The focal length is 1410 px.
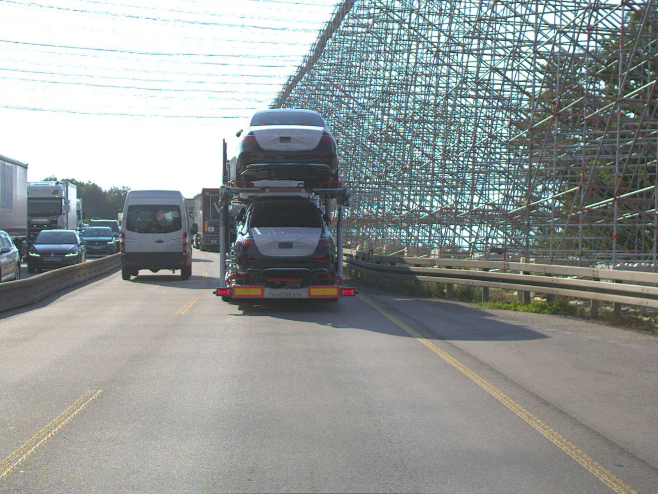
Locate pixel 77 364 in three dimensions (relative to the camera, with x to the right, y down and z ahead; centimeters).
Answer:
(-278, 129, 1560)

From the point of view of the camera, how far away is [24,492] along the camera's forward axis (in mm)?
8131

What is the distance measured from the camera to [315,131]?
82.6 feet

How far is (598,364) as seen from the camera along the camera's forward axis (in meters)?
16.0

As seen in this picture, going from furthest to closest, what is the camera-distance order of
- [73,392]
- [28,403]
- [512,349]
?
[512,349] > [73,392] > [28,403]

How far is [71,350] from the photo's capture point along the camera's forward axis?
1735cm

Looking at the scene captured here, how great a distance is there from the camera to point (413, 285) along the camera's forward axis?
118 ft

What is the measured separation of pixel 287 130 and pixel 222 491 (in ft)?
56.5

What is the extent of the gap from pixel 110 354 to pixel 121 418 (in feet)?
19.3

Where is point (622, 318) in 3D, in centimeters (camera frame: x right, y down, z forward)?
(480, 116, 2307)

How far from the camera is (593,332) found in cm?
2113

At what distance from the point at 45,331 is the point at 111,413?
368 inches

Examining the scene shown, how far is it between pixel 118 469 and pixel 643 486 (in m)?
3.27

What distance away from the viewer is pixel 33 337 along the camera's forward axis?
19.4 m

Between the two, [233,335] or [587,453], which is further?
[233,335]

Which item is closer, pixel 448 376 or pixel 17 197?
pixel 448 376

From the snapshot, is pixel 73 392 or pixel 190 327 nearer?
pixel 73 392

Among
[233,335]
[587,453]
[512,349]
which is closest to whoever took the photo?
[587,453]

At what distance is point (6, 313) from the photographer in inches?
966

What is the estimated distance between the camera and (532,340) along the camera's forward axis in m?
19.5

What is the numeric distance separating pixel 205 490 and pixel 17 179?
41727mm

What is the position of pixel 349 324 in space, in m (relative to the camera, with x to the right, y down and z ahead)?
(0.33, 1.24, 22.81)

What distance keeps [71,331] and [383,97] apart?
53.5 m
